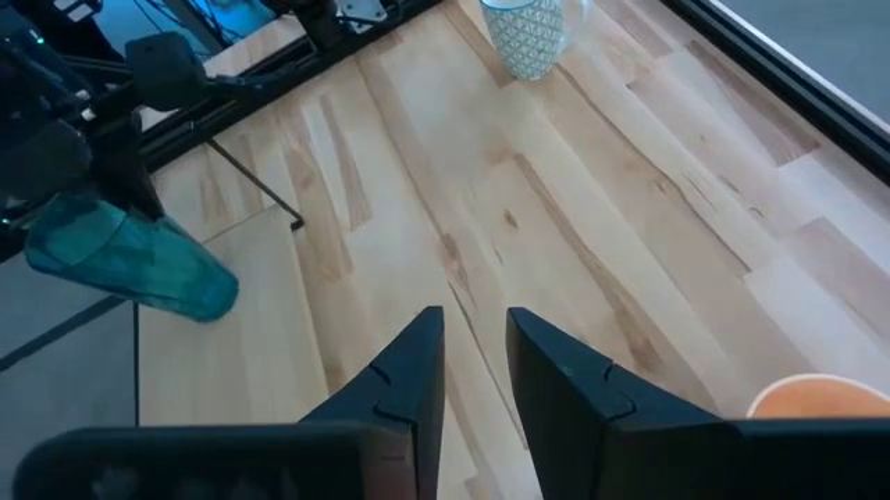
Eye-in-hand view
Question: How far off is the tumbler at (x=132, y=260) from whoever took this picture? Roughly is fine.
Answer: roughly 36cm

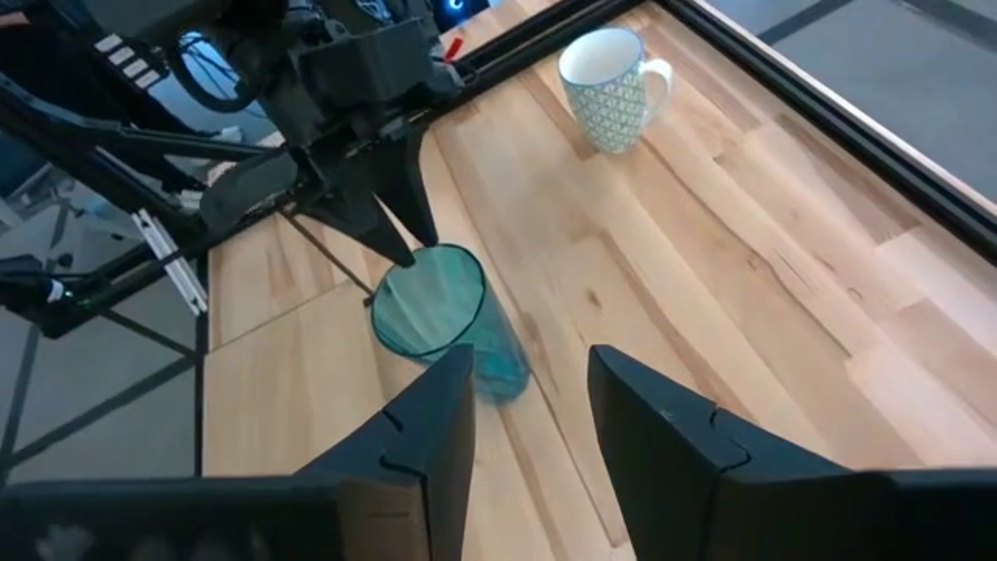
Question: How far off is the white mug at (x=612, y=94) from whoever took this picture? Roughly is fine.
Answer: roughly 49cm

